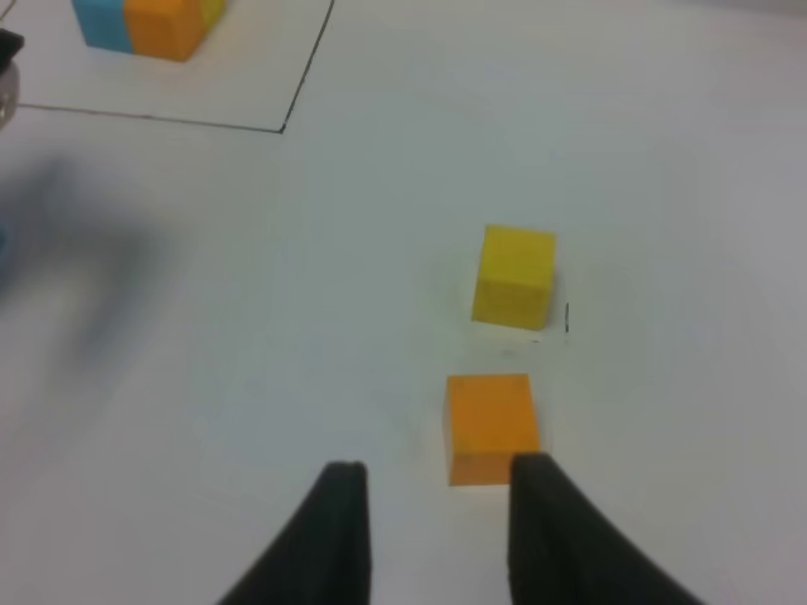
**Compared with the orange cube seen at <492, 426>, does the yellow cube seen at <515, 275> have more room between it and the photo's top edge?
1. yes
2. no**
2

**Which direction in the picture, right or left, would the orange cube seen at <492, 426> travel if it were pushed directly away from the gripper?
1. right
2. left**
1

